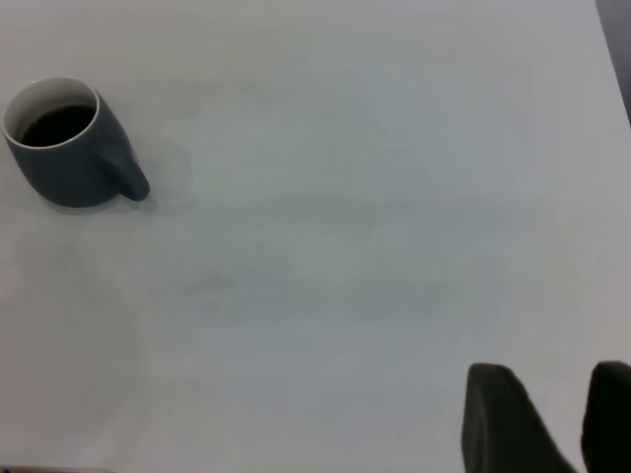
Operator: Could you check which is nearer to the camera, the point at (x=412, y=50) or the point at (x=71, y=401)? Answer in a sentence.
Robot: The point at (x=71, y=401) sits closer.
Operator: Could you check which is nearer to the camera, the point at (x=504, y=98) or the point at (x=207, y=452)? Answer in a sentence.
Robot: The point at (x=207, y=452) sits closer.
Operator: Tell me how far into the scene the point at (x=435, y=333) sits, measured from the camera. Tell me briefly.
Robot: Looks like 50.1 cm.
